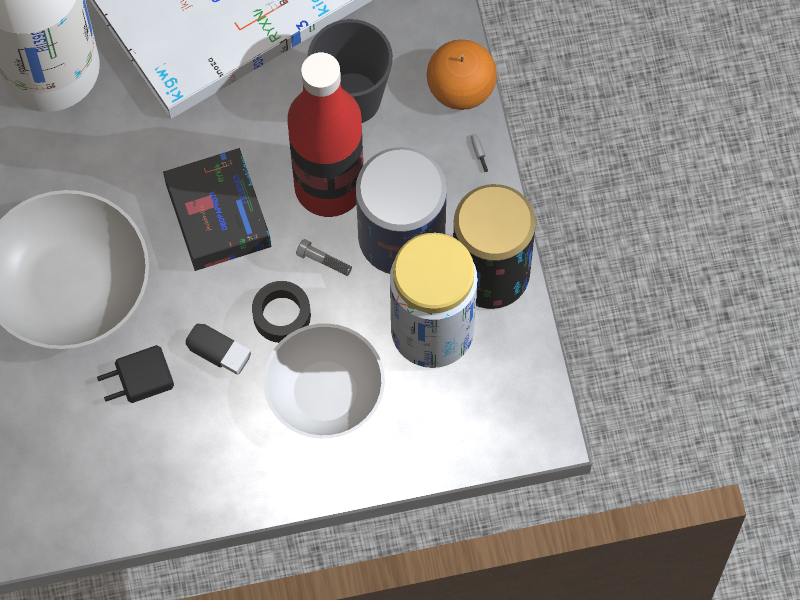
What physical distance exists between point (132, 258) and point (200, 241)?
60mm

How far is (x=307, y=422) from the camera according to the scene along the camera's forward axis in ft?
7.545

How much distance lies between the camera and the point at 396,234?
2261mm

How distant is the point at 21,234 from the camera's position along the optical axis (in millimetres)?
2352

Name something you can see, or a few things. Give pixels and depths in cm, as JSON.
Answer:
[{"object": "bolt", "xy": [322, 257], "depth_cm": 234.6}, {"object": "box", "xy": [217, 209], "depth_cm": 234.4}]

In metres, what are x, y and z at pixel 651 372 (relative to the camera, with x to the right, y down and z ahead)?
(0.269, 0.077, 2.972)

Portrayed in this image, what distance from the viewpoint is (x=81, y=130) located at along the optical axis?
2.401 m

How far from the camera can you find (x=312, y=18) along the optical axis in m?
2.412

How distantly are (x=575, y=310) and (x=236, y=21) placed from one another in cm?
71.8

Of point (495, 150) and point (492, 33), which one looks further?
point (492, 33)

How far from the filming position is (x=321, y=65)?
216.7cm

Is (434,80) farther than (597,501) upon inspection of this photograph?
No

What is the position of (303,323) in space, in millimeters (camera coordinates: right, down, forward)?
(-80, 20, 2318)

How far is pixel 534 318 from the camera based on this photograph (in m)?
2.339

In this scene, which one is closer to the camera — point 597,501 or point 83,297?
point 83,297

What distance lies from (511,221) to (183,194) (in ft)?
0.968

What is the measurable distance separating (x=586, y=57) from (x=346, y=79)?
0.739m

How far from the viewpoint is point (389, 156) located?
89.43 inches
